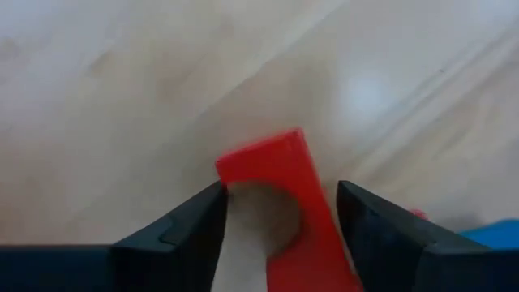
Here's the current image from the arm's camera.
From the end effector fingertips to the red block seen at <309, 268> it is 3 cm.
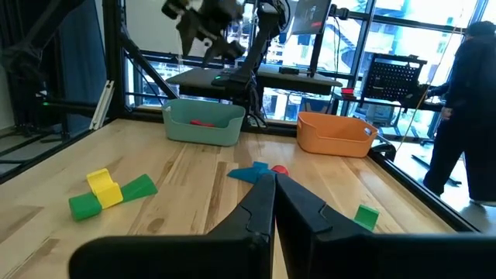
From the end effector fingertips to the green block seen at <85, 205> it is 32 cm.
